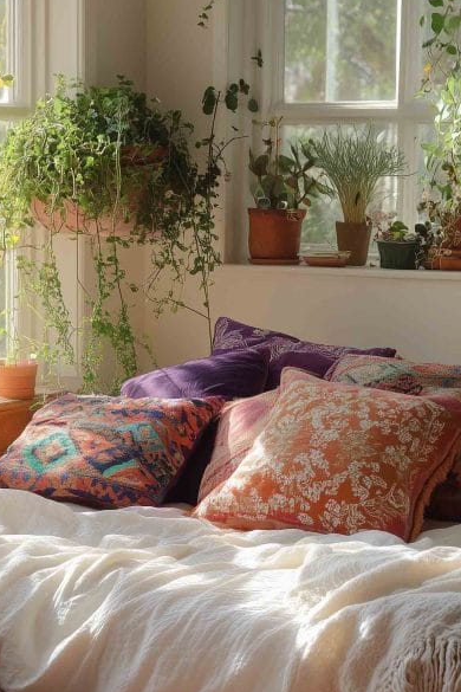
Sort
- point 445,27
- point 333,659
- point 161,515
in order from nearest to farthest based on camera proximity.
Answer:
point 333,659 → point 161,515 → point 445,27

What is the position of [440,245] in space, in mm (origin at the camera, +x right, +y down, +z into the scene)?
(673, -322, 4696)

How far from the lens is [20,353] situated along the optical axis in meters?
4.88

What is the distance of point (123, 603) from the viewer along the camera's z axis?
3.08 metres

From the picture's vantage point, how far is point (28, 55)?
4905mm

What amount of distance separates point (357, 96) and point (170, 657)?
8.31 feet

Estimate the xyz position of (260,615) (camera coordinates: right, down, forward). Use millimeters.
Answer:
(62, 557, 2993)

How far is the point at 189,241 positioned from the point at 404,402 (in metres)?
1.53

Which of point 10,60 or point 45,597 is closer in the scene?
point 45,597

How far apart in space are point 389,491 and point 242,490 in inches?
15.2

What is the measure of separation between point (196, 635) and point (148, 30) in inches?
110

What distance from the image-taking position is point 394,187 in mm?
4928

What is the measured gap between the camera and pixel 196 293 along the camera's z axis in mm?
5065

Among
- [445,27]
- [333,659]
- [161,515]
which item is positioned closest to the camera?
[333,659]

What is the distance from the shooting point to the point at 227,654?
9.62 feet

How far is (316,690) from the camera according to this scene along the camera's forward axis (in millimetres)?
2830

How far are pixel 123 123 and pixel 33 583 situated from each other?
1.82m

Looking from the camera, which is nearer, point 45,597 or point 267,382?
point 45,597

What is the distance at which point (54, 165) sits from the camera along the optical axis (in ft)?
14.8

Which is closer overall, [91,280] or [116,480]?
[116,480]

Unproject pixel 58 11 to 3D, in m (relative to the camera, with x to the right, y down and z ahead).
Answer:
(-0.58, -1.13, 4.88)

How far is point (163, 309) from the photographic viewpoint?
16.8 feet

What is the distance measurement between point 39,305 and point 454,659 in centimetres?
256
